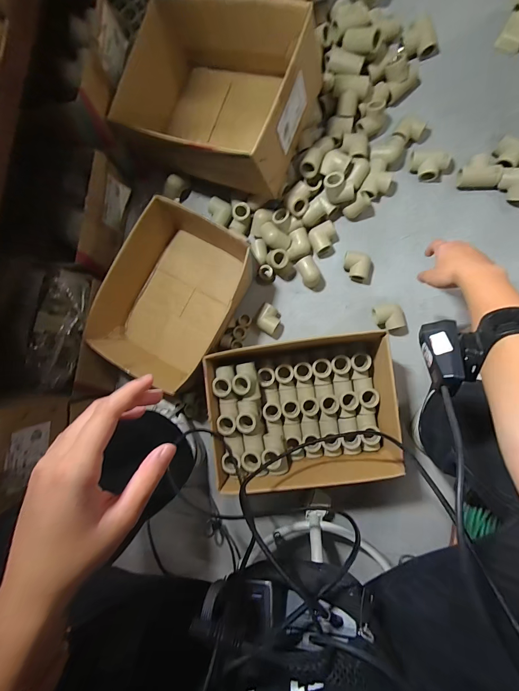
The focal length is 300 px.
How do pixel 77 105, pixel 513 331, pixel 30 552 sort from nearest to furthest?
pixel 30 552 < pixel 513 331 < pixel 77 105

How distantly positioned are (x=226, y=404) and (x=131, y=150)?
0.51m

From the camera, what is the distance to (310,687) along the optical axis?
21.9cm

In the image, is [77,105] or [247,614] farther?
[77,105]

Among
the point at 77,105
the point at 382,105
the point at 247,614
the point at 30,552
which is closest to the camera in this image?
the point at 30,552

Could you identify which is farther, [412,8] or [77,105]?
[412,8]

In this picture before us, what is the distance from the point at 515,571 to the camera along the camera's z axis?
0.721 ft

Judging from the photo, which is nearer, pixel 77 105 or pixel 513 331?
pixel 513 331

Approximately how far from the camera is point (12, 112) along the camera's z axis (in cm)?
33.0

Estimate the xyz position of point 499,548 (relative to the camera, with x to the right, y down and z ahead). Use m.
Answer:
(0.186, 0.158, 0.231)

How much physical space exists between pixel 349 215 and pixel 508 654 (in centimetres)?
58.3

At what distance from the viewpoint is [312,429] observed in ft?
1.83

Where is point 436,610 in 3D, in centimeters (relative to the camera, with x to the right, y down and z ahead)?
(14.5, 21.7, 24.4)

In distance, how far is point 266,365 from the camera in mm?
573

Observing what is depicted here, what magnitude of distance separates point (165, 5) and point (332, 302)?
1.917 ft

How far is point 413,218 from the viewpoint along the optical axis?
0.57m

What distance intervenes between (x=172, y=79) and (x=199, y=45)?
8.0 cm

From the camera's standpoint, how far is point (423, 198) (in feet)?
1.88

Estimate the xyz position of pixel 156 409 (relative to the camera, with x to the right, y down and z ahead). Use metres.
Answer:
(-0.190, 0.119, 0.548)

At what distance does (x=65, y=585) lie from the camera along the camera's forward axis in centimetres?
16.2

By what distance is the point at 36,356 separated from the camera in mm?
529

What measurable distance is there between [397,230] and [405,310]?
15.5 cm

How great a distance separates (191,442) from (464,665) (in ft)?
1.44
